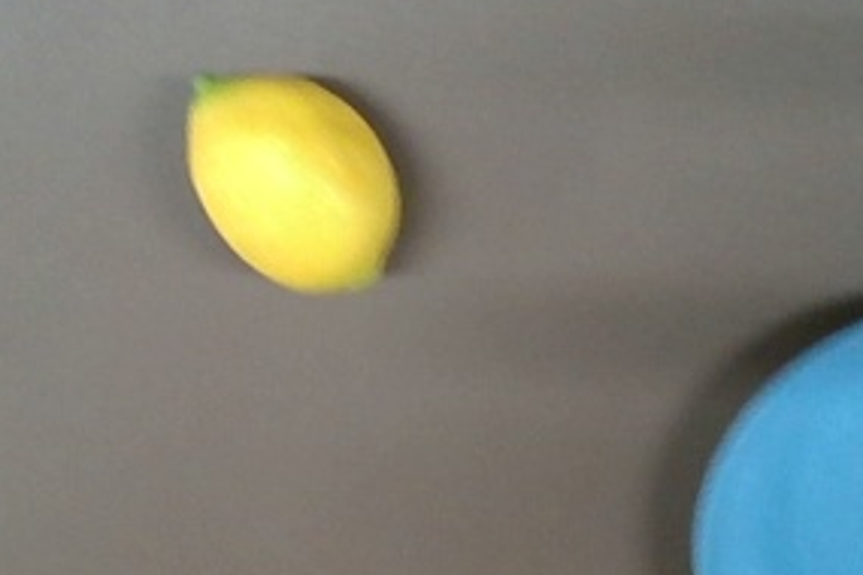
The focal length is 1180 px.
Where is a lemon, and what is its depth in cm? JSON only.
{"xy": [292, 174], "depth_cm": 39.9}
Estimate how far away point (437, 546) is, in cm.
50.0
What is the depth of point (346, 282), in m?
0.42
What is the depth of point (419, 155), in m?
0.45
